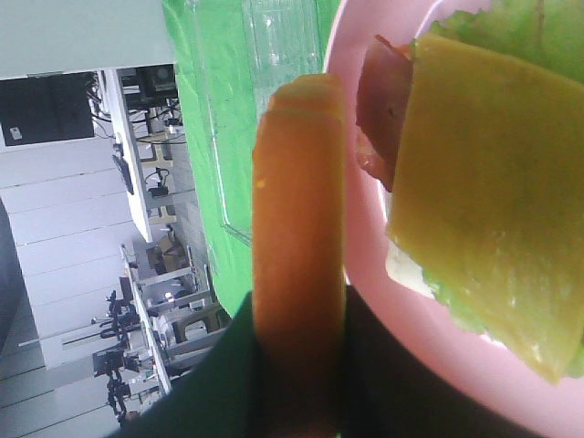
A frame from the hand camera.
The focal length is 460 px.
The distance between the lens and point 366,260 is 0.23 m.
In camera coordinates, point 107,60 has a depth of 0.64 m.
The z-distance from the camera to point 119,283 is 4.69 m.
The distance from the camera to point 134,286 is 3.98 m.
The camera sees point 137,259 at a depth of 4.61 m.
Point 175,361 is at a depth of 3.14 m.
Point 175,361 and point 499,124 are 3.32 m apart.
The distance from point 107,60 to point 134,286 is 3.64 m.
